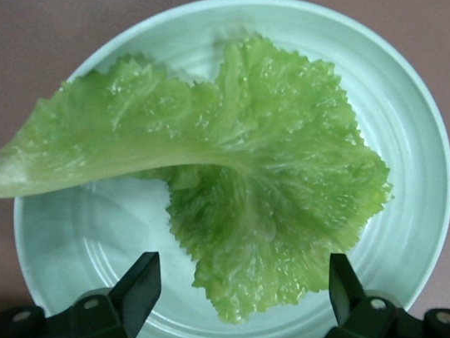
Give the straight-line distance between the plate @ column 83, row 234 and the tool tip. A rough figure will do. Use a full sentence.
The gap from the gripper tips to the plate is around 3 inches.

